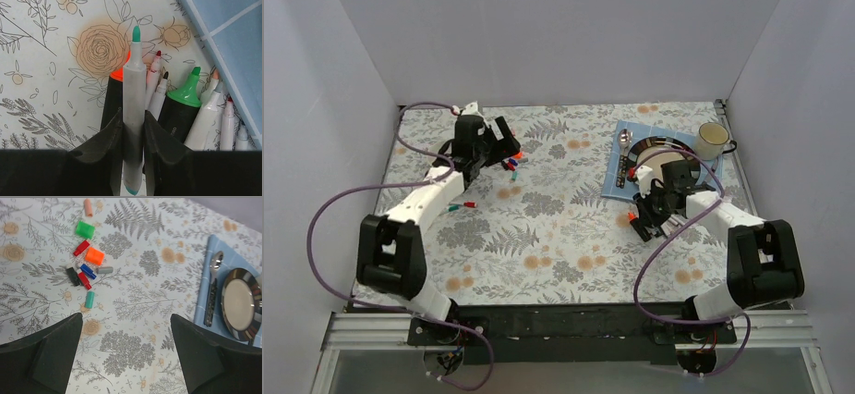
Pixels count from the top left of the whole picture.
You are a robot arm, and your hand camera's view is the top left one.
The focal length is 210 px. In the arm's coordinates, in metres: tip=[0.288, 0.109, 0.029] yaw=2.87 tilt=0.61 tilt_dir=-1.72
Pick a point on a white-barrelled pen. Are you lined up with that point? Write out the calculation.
White-barrelled pen: at (134, 92)
Where the gripper would land if lowered straight down: (134, 115)
Error right in the image ≈ 0.004 m
Error up in the image ≈ 0.028 m
Image right, in the arm's axes = (cos(yaw), sin(yaw)) = (cos(2.87), sin(2.87)) = (-0.963, 0.268)
Image up, in the arm's axes = (-sin(yaw), cos(yaw)) = (-0.268, -0.963)
Move = error right × image right + error up × image up = 0.004 × (-0.963, 0.268) + 0.028 × (-0.268, -0.963) = (-0.011, -0.026) m
New position = tip + move = (0.288, 0.109) + (-0.011, -0.026) = (0.277, 0.083) m
Distance to move = √((-0.011)² + (-0.026)²) = 0.028 m
Lined up (within 0.02 m)? 0.028 ≥ 0.02, so no
